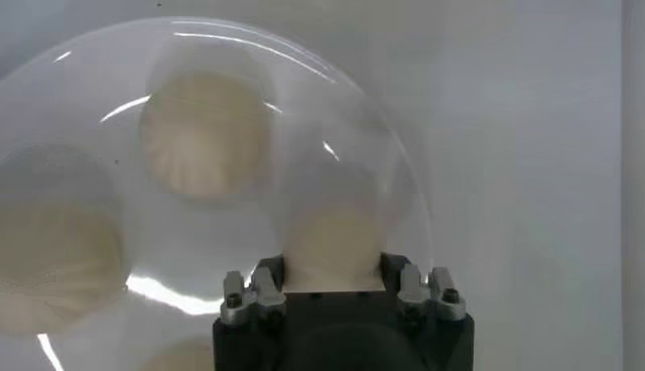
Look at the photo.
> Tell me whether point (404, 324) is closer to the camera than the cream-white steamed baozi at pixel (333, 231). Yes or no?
Yes.
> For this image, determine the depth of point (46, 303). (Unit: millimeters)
196 millimeters.
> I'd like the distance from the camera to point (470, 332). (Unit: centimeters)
14.7 centimeters.
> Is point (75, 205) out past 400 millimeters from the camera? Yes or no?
No.
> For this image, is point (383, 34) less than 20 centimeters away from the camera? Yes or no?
No.
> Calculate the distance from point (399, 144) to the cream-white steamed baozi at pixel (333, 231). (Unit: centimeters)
7.8 centimeters.
